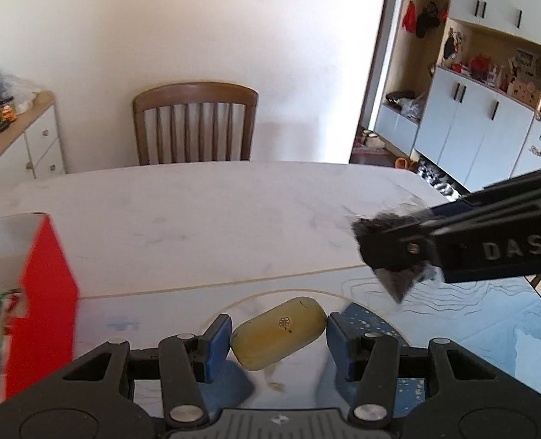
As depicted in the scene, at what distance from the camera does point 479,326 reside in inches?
12.86

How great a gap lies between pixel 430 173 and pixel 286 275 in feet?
8.219

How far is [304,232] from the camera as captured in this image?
1.463 ft

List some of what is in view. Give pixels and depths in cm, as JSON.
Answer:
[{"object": "yellow oblong case", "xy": [279, 332], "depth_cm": 13.6}, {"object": "blue-printed mat", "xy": [492, 323], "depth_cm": 33.1}]

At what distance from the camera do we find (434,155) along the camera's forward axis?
237.8cm

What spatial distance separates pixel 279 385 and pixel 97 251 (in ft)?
0.927

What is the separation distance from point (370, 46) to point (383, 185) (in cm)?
94.4

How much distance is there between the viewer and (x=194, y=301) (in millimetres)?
326

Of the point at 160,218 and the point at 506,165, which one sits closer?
the point at 160,218

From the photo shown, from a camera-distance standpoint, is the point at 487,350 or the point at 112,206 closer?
the point at 487,350

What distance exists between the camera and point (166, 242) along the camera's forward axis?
0.398m

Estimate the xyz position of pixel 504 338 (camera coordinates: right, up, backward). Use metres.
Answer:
(0.314, -0.152, -0.310)

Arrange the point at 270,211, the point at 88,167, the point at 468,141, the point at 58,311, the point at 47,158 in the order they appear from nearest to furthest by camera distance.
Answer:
the point at 58,311, the point at 270,211, the point at 47,158, the point at 88,167, the point at 468,141

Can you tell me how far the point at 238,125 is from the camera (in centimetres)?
117.7

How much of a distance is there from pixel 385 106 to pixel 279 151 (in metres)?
2.051

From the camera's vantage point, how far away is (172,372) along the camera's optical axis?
0.253 feet

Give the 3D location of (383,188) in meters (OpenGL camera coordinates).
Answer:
(0.222, 0.064, -0.592)

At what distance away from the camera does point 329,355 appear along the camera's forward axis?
0.940 ft
